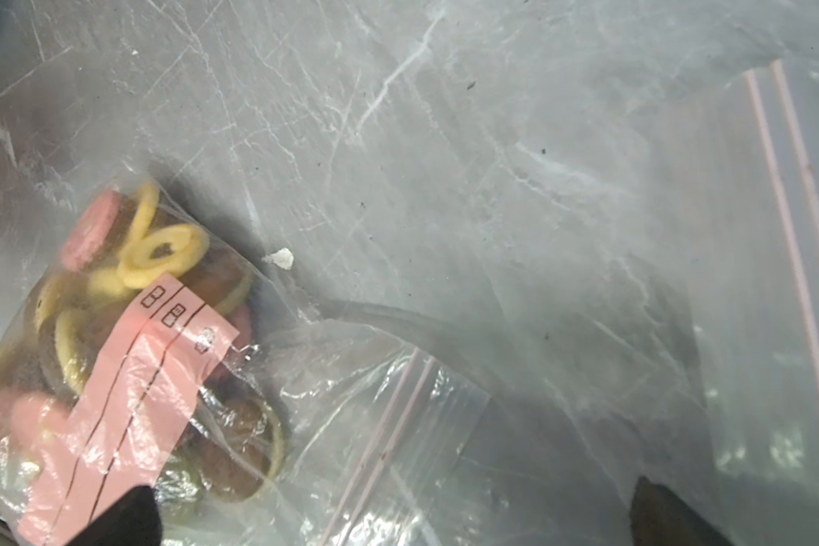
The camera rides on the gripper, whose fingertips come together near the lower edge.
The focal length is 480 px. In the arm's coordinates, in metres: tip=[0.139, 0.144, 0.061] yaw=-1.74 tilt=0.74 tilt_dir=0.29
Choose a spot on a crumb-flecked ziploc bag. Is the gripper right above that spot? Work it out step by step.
Crumb-flecked ziploc bag: pixel (160, 374)
Spot straight below the gripper: (466, 452)
Gap right in the image ≈ -0.084 m
Gap up in the image ≈ 0.021 m
Image right, in the arm's axes = (cos(yaw), sin(yaw)) = (cos(-1.74), sin(-1.74)) = (-0.168, -0.986)
Image up, in the arm's axes = (-sin(yaw), cos(yaw)) = (0.986, -0.168)
Move = gap right · image right + gap up · image up = -0.084 · (-0.168, -0.986) + 0.021 · (0.986, -0.168) = (0.035, 0.079) m
New position = tip + move = (0.139, 0.144) + (0.035, 0.079) = (0.174, 0.223) m
Length of the move = √(0.035² + 0.079²) = 0.086 m
Lined up (within 0.02 m)? 0.086 ≥ 0.02, so no
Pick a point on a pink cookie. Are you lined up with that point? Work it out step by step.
Pink cookie: pixel (88, 239)
Spot straight below the gripper: (466, 452)
Gap right in the image ≈ -0.131 m
Gap up in the image ≈ 0.063 m
Image right, in the arm's axes = (cos(yaw), sin(yaw)) = (cos(-1.74), sin(-1.74)) = (-0.168, -0.986)
Image up, in the arm's axes = (-sin(yaw), cos(yaw)) = (0.986, -0.168)
Move = gap right · image right + gap up · image up = -0.131 · (-0.168, -0.986) + 0.063 · (0.986, -0.168) = (0.084, 0.119) m
New position = tip + move = (0.139, 0.144) + (0.084, 0.119) = (0.223, 0.263) m
Length of the move = √(0.084² + 0.119²) = 0.146 m
Lined up (within 0.02 m)? 0.146 ≥ 0.02, so no
